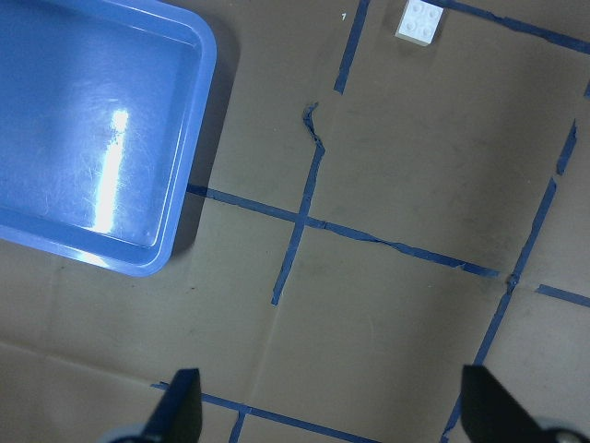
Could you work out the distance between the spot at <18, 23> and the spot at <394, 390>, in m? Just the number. 0.554
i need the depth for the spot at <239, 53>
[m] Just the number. 0.419
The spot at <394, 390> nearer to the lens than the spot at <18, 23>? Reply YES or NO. NO
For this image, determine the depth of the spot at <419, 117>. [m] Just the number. 0.425
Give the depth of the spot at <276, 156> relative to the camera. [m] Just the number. 0.439
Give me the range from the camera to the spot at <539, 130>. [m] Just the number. 0.423
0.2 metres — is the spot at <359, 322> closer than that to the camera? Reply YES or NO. NO
